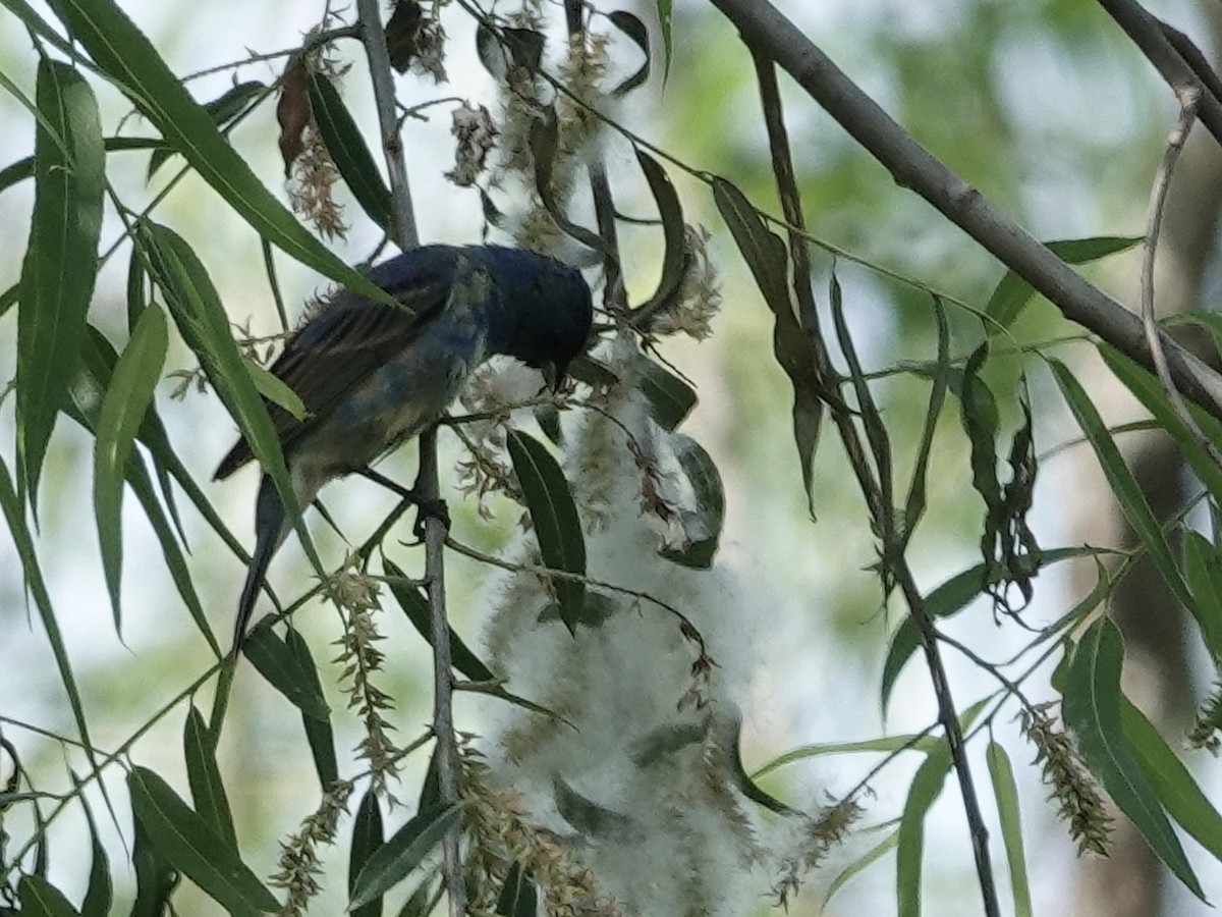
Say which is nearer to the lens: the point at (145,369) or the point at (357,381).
point at (145,369)
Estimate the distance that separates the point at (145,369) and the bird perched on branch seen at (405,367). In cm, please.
20.0
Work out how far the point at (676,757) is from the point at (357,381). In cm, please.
15.0
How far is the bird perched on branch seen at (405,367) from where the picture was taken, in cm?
57.9
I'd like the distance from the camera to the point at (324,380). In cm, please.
57.2
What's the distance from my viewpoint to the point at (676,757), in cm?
45.9
